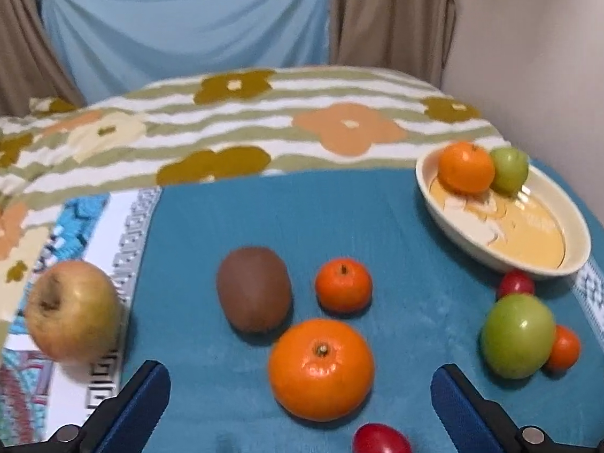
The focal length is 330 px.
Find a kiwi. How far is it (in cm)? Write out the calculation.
Location: (253, 288)
Opposite edges: (249, 246), (258, 336)
Size in pixels = sqrt((258 - 249)^2 + (336 - 246)^2) = 90 px
Real size ≈ 6.0 cm
Depth = focal length * real size / size in pixels = 330 * 6.0 / 90 = 22.0 cm
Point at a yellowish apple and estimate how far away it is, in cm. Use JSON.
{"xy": [72, 309], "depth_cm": 16.0}
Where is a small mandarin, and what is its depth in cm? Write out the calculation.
Location: (343, 286)
Opposite edges: (314, 287), (373, 287)
Size in pixels = 373 - 314 = 59 px
Real size ≈ 3.9 cm
Depth = focal length * real size / size in pixels = 330 * 3.9 / 59 = 21.8 cm
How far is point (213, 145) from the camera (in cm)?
72.4
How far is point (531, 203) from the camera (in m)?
0.308
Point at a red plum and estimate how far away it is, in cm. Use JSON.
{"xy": [382, 451], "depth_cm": 14.4}
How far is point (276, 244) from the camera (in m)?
0.271
